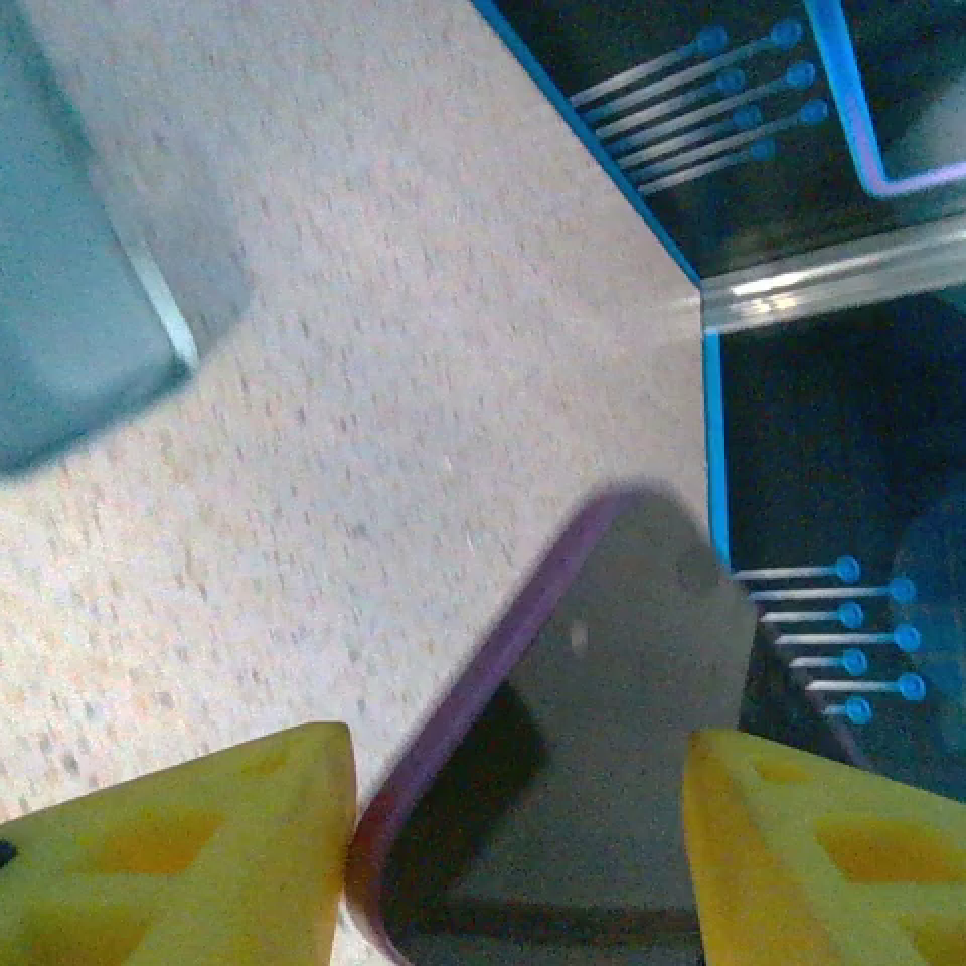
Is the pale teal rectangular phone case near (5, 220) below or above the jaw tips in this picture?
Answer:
above
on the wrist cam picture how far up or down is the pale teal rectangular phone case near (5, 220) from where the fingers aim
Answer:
up 4.4 centimeters
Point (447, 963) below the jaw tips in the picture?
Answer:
yes
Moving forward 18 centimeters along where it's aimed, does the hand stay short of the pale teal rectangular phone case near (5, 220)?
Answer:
no
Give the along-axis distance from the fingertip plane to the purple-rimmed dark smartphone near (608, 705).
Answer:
approx. 1.3 centimeters
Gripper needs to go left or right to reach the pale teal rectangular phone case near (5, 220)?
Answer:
left
